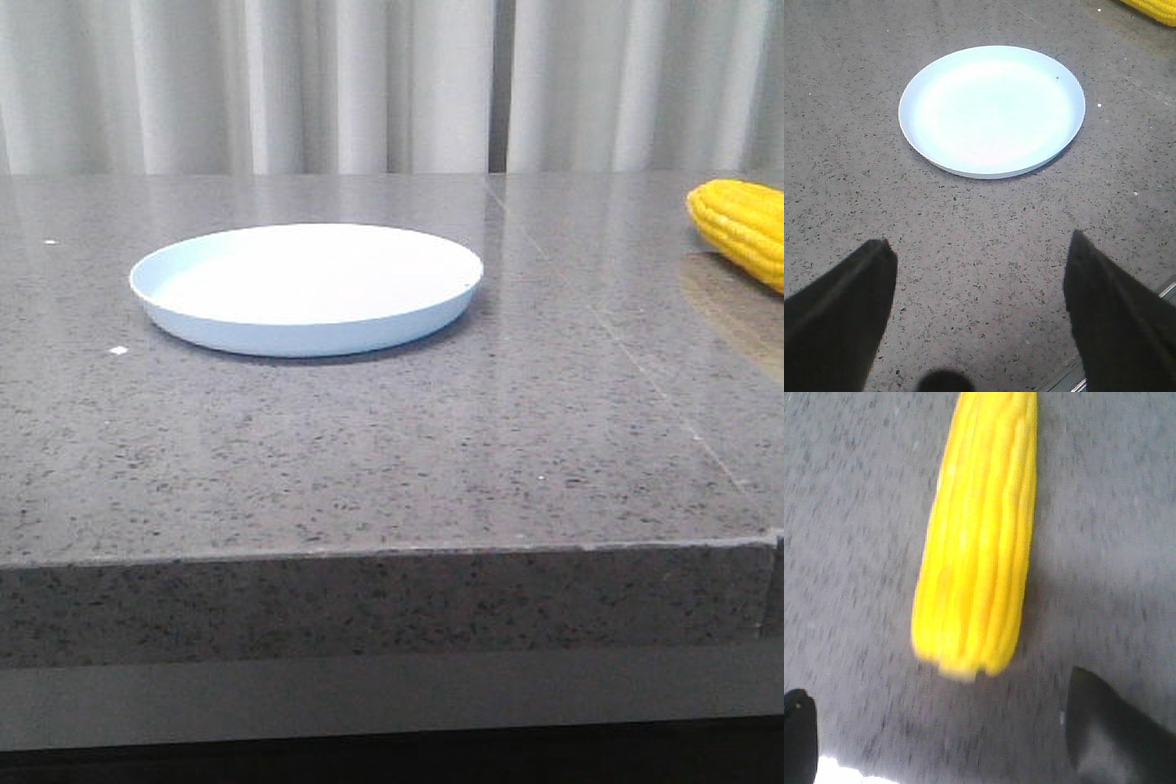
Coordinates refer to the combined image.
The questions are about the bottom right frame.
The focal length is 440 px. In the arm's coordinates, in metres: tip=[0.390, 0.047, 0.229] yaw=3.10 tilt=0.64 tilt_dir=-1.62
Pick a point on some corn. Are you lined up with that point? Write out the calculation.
Corn: at (981, 536)
Going straight down, the gripper lands at: (946, 721)
Gap right in the picture ≈ 0.018 m
Gap up in the picture ≈ 0.082 m
Picture right, in the arm's axes = (cos(yaw), sin(yaw)) = (cos(3.10), sin(3.10)) = (-0.999, 0.042)
Picture up, in the arm's axes = (-sin(yaw), cos(yaw)) = (-0.042, -0.999)
Move = gap right * picture right + gap up * picture up = 0.018 * (-0.999, 0.042) + 0.082 * (-0.042, -0.999) = (-0.021, -0.081) m
Goal = tip + move = (0.390, 0.047) + (-0.021, -0.081) = (0.369, -0.034) m
Length of the move = sqrt((-0.021)^2 + (-0.081)^2) = 0.084 m
Lined up (within 0.02 m)? 0.084 >= 0.02, so no
